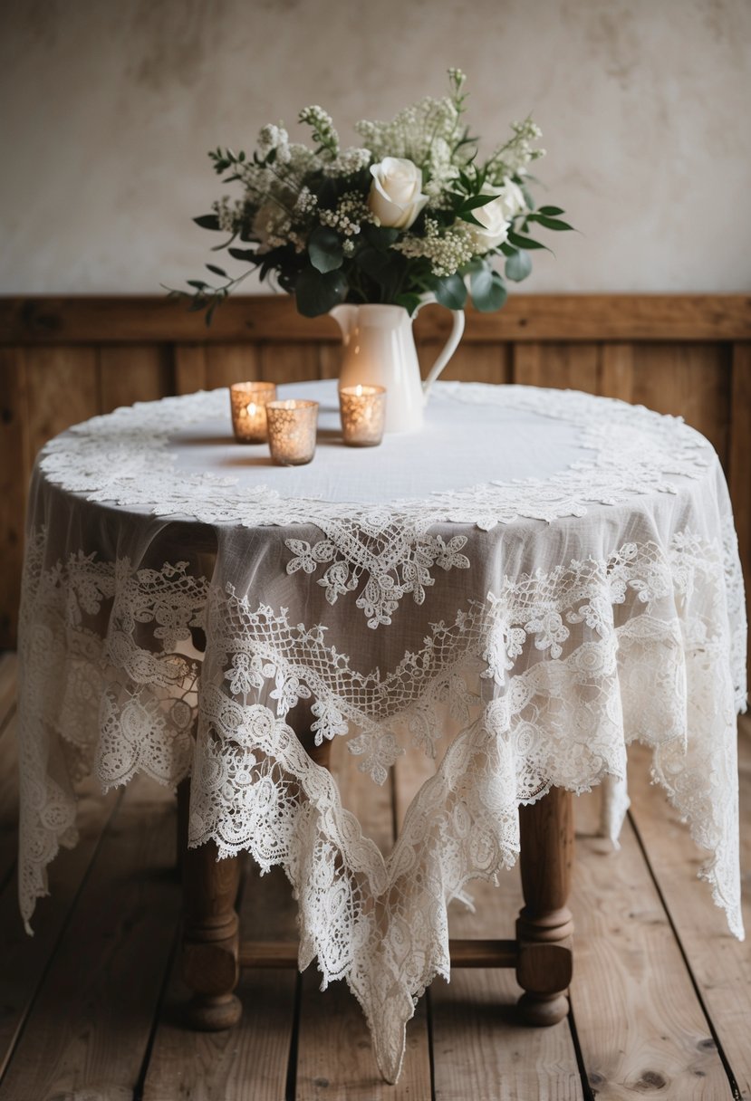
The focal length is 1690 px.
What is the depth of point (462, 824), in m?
2.054
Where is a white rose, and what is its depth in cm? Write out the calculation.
Pixel: (397, 192)
Edge pixels: (394, 157), (398, 228)
Span in pixels = sqrt((398 - 394)^2 + (228 - 157)^2) = 71 px
Physical span ≈ 9.7 cm
Distance from the camera = focal length * physical span / span in pixels = 1690 * 9.7 / 71 = 230.9 cm
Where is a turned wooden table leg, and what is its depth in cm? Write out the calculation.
Pixel: (545, 908)
Edge pixels: (543, 1023), (554, 788)
Span in pixels = sqrt((554 - 543)^2 + (1023 - 788)^2) = 235 px
Physical span ≈ 32.0 cm
Distance from the camera = focal length * physical span / span in pixels = 1690 * 32.0 / 235 = 230.1 cm
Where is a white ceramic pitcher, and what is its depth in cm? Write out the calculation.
Pixel: (389, 359)
Edge pixels: (356, 306), (422, 423)
Span in pixels = sqrt((422 - 356)^2 + (423 - 306)^2) = 134 px
Physical span ≈ 19.8 cm
Distance from the camera = focal length * physical span / span in pixels = 1690 * 19.8 / 134 = 249.7 cm
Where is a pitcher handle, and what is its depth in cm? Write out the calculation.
Pixel: (446, 350)
Edge pixels: (425, 397), (464, 311)
Span in pixels = sqrt((464 - 425)^2 + (397 - 311)^2) = 94 px
Physical span ≈ 14.1 cm
Distance from the camera = focal length * physical span / span in pixels = 1690 * 14.1 / 94 = 253.5 cm
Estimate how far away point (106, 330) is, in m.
3.387
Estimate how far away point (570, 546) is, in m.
2.034
